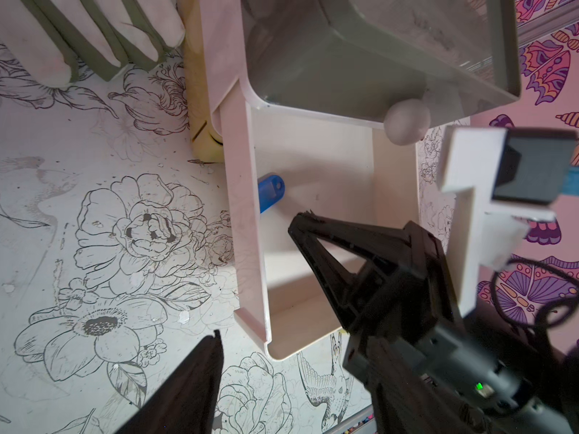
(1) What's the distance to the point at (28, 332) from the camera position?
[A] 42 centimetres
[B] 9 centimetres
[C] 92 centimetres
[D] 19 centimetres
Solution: D
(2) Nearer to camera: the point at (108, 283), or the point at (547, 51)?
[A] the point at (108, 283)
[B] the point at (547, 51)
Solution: A
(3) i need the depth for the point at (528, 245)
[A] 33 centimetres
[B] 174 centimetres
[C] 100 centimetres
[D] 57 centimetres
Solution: D
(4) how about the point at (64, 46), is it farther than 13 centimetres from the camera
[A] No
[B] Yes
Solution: B
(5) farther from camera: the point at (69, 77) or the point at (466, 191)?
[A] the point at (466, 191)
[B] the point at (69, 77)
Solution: B
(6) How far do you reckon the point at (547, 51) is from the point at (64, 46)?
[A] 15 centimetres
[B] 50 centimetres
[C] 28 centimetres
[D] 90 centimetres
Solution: D
